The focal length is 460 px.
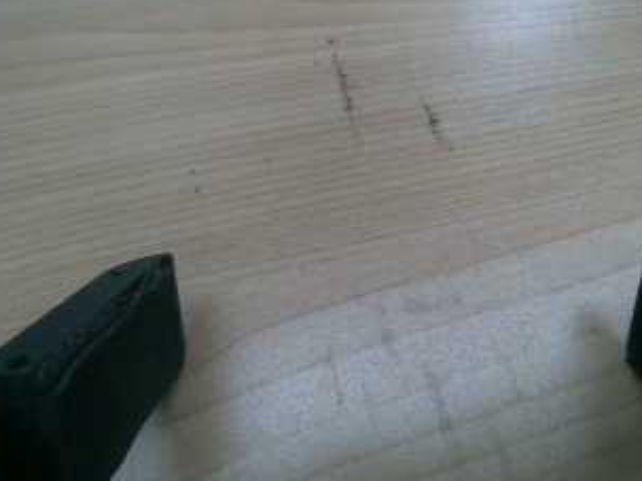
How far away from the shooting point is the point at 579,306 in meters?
0.098

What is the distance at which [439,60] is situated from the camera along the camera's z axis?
133 mm

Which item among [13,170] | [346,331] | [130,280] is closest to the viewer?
[130,280]

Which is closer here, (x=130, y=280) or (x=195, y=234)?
(x=130, y=280)

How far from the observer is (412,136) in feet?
0.399

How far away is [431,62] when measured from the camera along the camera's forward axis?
133mm

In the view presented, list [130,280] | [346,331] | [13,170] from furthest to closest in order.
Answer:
[13,170], [346,331], [130,280]

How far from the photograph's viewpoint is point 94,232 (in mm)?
117

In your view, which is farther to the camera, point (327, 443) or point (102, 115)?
point (102, 115)

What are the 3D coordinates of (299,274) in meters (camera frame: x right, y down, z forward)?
(-0.005, 0.008, 0.107)

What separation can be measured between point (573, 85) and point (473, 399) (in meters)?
0.093

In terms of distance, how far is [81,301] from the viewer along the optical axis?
0.070 meters

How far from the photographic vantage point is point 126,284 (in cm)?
7.4

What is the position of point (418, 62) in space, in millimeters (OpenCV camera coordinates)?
(29, -52, 133)

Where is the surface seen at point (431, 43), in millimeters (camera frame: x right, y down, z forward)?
(33, -59, 136)

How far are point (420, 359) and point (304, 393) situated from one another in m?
0.025

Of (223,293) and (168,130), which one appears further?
(168,130)

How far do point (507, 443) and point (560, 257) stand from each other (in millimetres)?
44

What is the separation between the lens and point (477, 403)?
0.298ft

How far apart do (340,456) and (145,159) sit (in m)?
0.088

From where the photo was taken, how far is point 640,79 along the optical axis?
12.4 centimetres

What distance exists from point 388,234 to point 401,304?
0.018 meters
